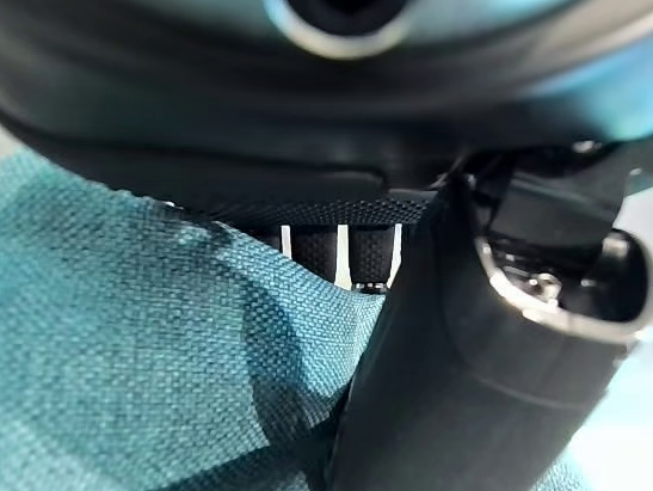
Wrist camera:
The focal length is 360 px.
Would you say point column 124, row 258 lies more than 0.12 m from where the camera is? no
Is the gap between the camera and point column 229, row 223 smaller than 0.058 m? no
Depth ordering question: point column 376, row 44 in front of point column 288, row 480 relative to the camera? yes
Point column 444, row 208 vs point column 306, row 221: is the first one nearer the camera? yes
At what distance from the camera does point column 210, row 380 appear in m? About 0.075 m.
